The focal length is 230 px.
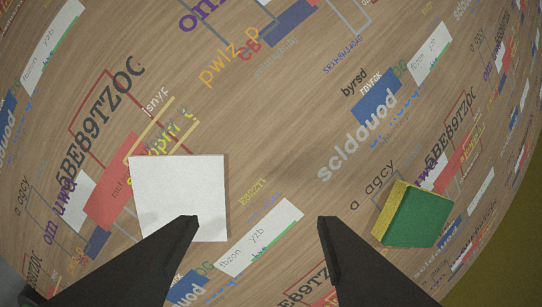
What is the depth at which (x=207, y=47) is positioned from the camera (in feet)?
0.45

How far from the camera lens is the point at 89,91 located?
12.5cm

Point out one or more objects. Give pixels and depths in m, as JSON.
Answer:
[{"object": "tile", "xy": [180, 192], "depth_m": 0.152}, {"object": "sponge", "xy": [412, 217], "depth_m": 0.179}]

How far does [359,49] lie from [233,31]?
96 millimetres

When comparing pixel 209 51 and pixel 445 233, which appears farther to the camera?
pixel 445 233

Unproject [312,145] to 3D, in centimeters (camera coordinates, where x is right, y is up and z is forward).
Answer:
(3.1, 0.6, 16.7)

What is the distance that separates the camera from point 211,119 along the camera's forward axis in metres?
0.15

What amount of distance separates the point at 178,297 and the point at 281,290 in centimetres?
10.3

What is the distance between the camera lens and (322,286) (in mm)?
209

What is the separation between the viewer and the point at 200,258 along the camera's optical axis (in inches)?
6.81

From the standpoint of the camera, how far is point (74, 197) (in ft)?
0.46

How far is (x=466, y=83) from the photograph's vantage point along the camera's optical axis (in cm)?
18.7

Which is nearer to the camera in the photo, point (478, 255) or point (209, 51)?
point (209, 51)

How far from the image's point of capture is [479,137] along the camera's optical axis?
0.696 ft

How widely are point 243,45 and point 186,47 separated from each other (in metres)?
0.04

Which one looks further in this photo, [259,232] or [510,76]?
[510,76]

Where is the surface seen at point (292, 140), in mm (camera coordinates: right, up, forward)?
(16, 9, 163)

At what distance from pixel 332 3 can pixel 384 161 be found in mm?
139
